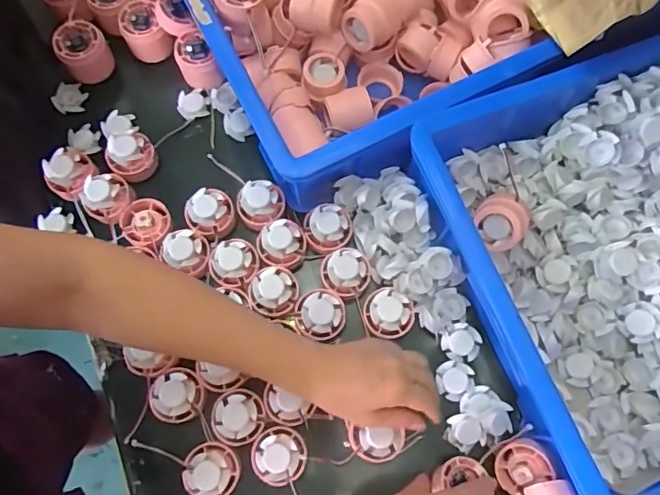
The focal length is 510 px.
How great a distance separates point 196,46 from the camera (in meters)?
0.61

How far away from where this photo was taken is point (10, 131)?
1.835ft

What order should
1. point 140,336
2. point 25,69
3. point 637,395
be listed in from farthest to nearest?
point 25,69 → point 637,395 → point 140,336

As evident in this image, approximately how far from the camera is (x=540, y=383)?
0.50 metres

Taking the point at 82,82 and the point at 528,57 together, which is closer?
the point at 528,57

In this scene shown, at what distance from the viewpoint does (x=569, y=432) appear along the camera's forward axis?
46.9 centimetres

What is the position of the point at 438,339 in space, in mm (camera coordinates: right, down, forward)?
(118, 100, 556)

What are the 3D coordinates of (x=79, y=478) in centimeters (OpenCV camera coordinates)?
(-56.3, 52.0, 115.5)

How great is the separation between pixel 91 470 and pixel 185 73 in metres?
0.97

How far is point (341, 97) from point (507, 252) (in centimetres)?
25.5

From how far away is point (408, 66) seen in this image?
0.63m

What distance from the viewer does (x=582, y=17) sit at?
1.627 ft

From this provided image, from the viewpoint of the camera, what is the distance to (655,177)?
0.52 meters

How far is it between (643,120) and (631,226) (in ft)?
0.34

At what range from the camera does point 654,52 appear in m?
0.52

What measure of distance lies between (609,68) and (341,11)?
289mm

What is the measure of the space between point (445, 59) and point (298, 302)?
321mm

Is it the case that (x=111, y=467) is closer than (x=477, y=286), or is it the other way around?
(x=477, y=286)

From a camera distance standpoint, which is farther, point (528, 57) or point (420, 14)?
point (420, 14)

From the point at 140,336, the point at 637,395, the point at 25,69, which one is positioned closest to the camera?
the point at 140,336

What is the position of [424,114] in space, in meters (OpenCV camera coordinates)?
(0.092, -0.129, 0.500)

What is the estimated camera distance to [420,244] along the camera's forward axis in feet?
1.86

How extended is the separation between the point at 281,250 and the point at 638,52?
1.361 ft
